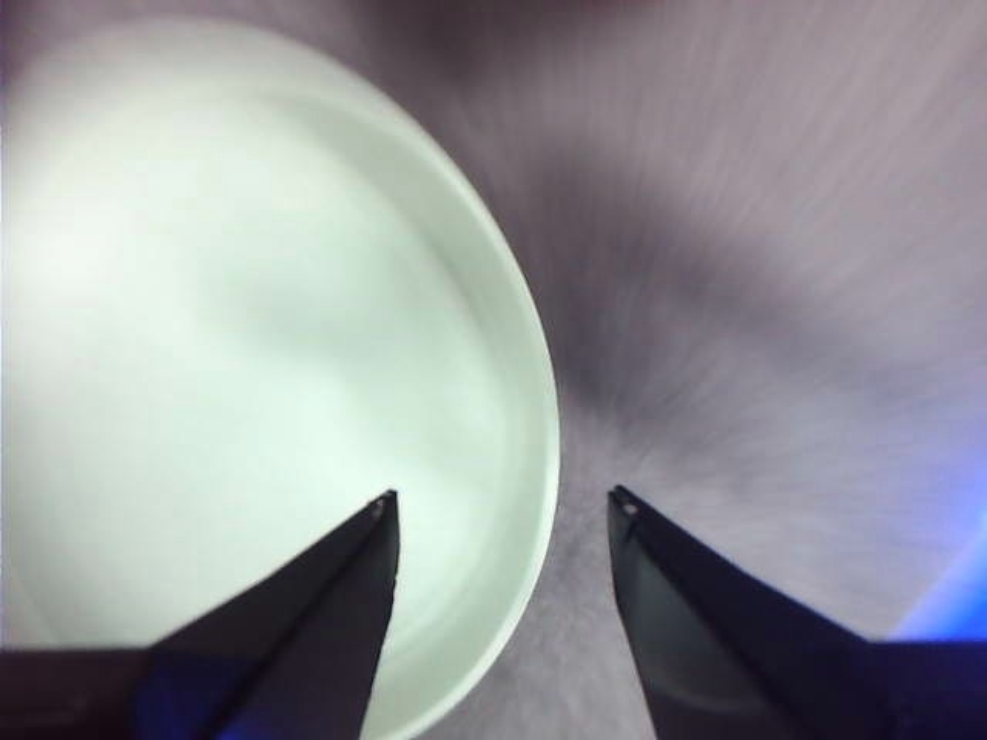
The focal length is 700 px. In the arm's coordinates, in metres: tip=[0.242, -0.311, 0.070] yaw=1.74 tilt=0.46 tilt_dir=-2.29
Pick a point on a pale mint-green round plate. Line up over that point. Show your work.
Pale mint-green round plate: pixel (272, 319)
Spot straight below the gripper: (562, 474)
Gap right in the picture ≈ -0.087 m
Gap up in the picture ≈ 0.042 m
Picture right, in the arm's axes = (cos(yaw), sin(yaw)) = (cos(1.74), sin(1.74)) = (-0.168, 0.986)
Picture up, in the arm's axes = (-sin(yaw), cos(yaw)) = (-0.986, -0.168)
Move = gap right · picture right + gap up · picture up = -0.087 · (-0.168, 0.986) + 0.042 · (-0.986, -0.168) = (-0.027, -0.093) m
New position = tip + move = (0.242, -0.311) + (-0.027, -0.093) = (0.215, -0.404) m
Distance to move = √((-0.027)² + (-0.093)²) = 0.097 m
Lined up before moving (within 0.02 m)? 0.097 ≥ 0.02, so no
